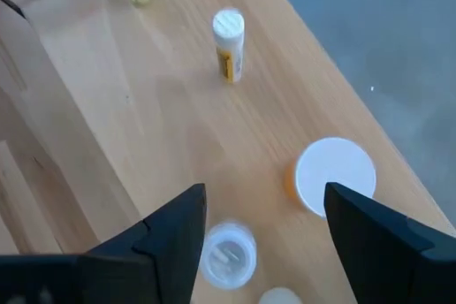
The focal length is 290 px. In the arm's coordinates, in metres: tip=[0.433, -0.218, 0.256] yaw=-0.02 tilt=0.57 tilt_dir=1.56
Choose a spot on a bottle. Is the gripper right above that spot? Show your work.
Bottle: pixel (229, 26)
Spot straight below the gripper: (256, 200)
Error right in the image ≈ -0.019 m
Error up in the image ≈ 0.096 m
Image right, in the arm's axes = (cos(yaw), sin(yaw)) = (cos(-0.02), sin(-0.02)) = (1.000, -0.020)
Image up, in the arm's axes = (-sin(yaw), cos(yaw)) = (0.020, 1.000)
Move = error right · image right + error up · image up = -0.019 · (1.000, -0.020) + 0.096 · (0.020, 1.000) = (-0.017, 0.096) m
New position = tip + move = (0.433, -0.218) + (-0.017, 0.096) = (0.416, -0.122) m
Distance to move = √((-0.017)² + 0.096²) = 0.097 m
Lined up (within 0.02 m)? 0.097 ≥ 0.02, so no
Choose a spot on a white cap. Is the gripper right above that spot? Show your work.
White cap: pixel (335, 162)
Spot straight below the gripper: (256, 200)
Error right in the image ≈ 0.041 m
Error up in the image ≈ 0.020 m
Image right, in the arm's axes = (cos(yaw), sin(yaw)) = (cos(-0.02), sin(-0.02)) = (1.000, -0.020)
Image up, in the arm's axes = (-sin(yaw), cos(yaw)) = (0.020, 1.000)
Move = error right · image right + error up · image up = 0.041 · (1.000, -0.020) + 0.020 · (0.020, 1.000) = (0.041, 0.019) m
New position = tip + move = (0.433, -0.218) + (0.041, 0.019) = (0.474, -0.199) m
Distance to move = √(0.041² + 0.019²) = 0.045 m
Lined up (within 0.02 m)? 0.045 ≥ 0.02, so no
